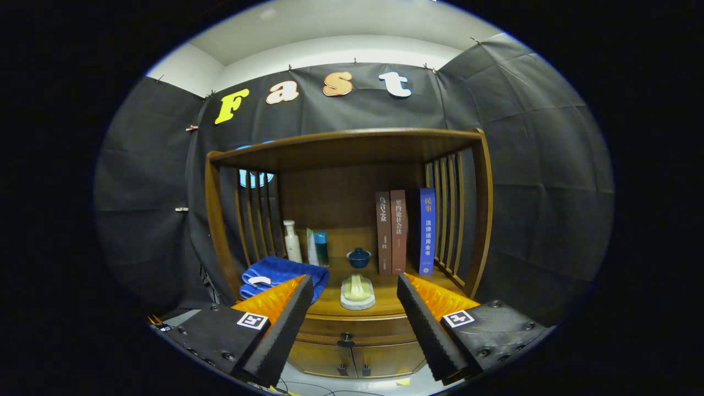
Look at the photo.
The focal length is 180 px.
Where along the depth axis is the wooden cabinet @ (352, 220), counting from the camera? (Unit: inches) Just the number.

24.5

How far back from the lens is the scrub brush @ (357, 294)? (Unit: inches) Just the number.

13.0

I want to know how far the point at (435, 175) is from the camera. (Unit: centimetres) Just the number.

48.7

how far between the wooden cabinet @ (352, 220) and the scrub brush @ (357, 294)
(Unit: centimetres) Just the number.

33.1

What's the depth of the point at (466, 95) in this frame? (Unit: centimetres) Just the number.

73.8

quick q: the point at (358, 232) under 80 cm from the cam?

Yep.

